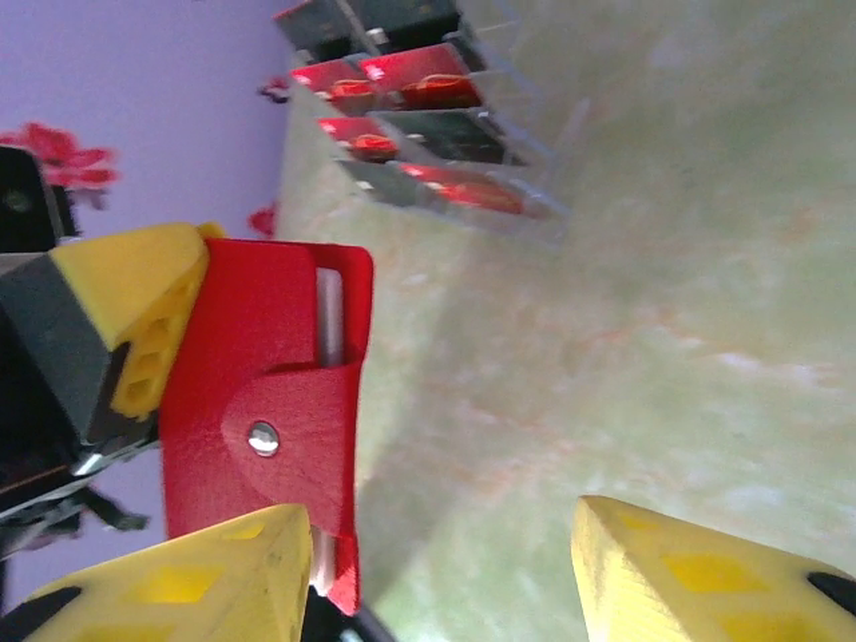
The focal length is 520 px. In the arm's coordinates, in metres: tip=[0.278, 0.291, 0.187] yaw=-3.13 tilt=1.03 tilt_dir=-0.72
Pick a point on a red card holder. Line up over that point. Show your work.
Red card holder: pixel (245, 371)
Spot straight below the gripper: (794, 457)
Gap right in the image ≈ -0.077 m
Gap up in the image ≈ 0.034 m
Image right, in the arm's axes = (cos(yaw), sin(yaw)) = (cos(-3.13), sin(-3.13)) = (-1.000, -0.012)
Image up, in the arm's axes = (-sin(yaw), cos(yaw)) = (0.012, -1.000)
Move = gap right * image right + gap up * image up = -0.077 * (-1.000, -0.012) + 0.034 * (0.012, -1.000) = (0.077, -0.033) m
Target = tip + move = (0.278, 0.291) + (0.077, -0.033) = (0.355, 0.258) m
Length of the move = sqrt(0.077^2 + (-0.033)^2) = 0.084 m
Lined up before the move (within 0.02 m)? 0.084 >= 0.02, so no
